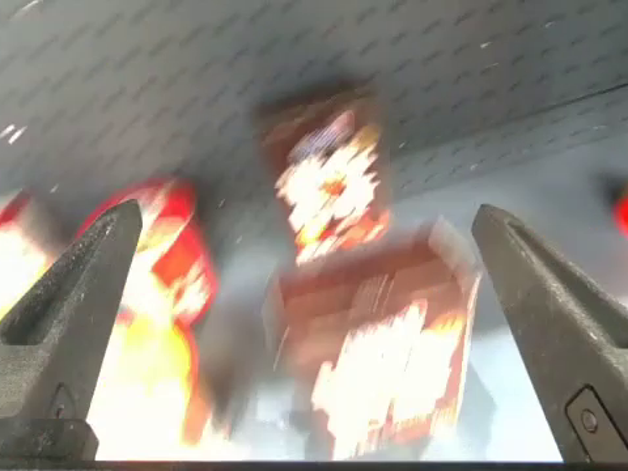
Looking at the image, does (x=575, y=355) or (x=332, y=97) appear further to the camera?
(x=332, y=97)

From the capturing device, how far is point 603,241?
38.7 centimetres

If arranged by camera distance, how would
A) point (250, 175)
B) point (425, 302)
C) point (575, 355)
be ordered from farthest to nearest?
point (250, 175) > point (425, 302) > point (575, 355)

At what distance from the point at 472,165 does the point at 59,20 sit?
0.383m

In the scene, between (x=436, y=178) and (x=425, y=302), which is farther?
(x=436, y=178)

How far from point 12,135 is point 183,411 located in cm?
25.2

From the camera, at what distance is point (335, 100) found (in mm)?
326

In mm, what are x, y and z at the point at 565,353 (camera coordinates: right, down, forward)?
(44, 21, 81)

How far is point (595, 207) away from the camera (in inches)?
16.29

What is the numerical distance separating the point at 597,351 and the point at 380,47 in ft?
1.061

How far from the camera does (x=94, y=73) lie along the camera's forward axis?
0.987 ft

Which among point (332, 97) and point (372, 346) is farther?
point (332, 97)

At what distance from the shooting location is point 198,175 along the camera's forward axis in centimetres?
38.6

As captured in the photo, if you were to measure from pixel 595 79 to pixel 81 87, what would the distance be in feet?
1.442

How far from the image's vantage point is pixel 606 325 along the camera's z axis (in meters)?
0.078

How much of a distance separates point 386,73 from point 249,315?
23.8cm

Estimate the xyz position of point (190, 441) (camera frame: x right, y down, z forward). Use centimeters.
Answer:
(-7.3, 12.1, 24.7)

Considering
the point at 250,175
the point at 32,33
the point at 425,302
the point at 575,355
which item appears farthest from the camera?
the point at 250,175

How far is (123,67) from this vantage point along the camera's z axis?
0.997 feet

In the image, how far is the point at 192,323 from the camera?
38.6 centimetres

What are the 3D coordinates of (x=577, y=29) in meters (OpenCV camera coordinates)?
(0.215, -0.170, 0.381)

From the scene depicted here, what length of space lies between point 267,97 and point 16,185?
0.224 m

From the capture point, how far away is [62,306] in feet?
0.236
